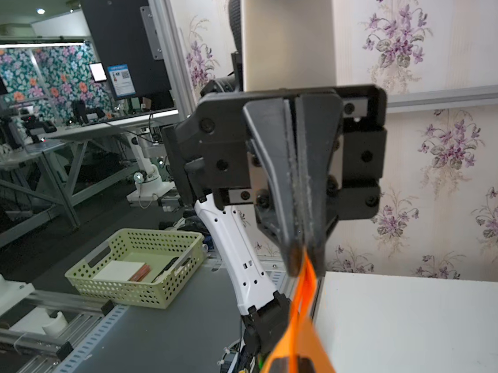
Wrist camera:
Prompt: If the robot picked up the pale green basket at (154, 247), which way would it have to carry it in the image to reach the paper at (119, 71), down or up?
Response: up

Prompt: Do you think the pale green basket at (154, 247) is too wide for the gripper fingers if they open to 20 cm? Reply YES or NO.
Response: YES

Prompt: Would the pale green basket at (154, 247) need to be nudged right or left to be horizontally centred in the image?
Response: right

